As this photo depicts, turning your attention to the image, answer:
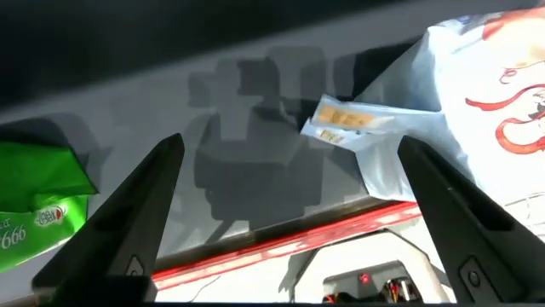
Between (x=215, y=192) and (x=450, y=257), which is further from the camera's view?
(x=215, y=192)

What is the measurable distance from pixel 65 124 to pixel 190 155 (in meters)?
0.103

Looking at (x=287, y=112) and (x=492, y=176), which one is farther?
(x=287, y=112)

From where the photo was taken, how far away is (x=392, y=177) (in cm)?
15.5

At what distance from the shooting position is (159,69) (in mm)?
224

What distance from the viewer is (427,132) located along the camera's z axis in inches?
4.40

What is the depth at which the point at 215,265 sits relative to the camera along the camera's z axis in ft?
0.657

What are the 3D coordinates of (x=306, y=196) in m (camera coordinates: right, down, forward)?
(0.026, 0.028, 0.209)

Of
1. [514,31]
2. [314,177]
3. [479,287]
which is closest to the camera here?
[479,287]

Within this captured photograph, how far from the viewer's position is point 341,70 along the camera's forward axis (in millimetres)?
220

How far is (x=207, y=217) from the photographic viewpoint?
0.208 m

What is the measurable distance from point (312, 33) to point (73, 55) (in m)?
0.194

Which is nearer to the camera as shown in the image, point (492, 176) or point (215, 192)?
point (492, 176)

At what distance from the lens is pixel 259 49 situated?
0.734 feet

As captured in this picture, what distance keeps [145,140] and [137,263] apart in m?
0.152

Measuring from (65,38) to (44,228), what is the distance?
15.6 cm

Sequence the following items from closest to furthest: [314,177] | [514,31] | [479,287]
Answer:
[479,287] < [514,31] < [314,177]

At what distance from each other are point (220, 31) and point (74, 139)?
0.143m

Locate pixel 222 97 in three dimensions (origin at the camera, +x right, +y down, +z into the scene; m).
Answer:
(-0.038, -0.047, 0.220)

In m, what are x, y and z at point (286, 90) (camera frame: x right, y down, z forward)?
(0.012, -0.053, 0.219)

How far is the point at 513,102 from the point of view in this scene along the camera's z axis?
0.322ft

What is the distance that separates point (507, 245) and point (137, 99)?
0.234 m

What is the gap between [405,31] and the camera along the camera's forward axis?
223 millimetres
